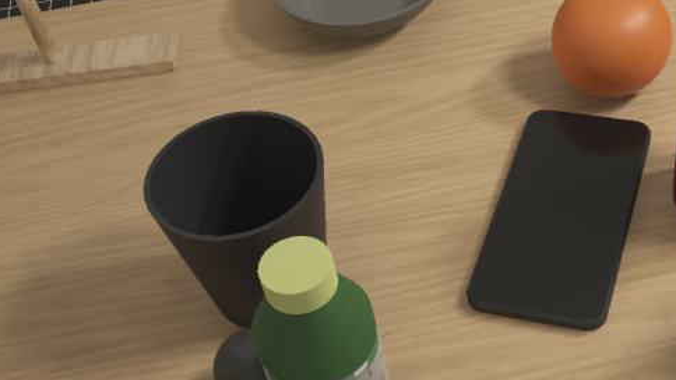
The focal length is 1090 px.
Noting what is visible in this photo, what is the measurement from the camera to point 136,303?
1.962ft

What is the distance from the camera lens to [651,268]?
555 mm

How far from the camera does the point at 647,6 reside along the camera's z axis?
0.608 metres

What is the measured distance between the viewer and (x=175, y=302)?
594mm

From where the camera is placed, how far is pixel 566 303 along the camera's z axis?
53.9 centimetres

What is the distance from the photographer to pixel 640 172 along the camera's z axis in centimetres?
59.3

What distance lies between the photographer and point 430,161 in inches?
25.06

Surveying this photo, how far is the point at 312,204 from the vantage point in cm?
51.7

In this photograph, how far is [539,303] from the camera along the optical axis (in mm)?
541

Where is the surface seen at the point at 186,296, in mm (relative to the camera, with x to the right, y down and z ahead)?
(-81, 58, 595)
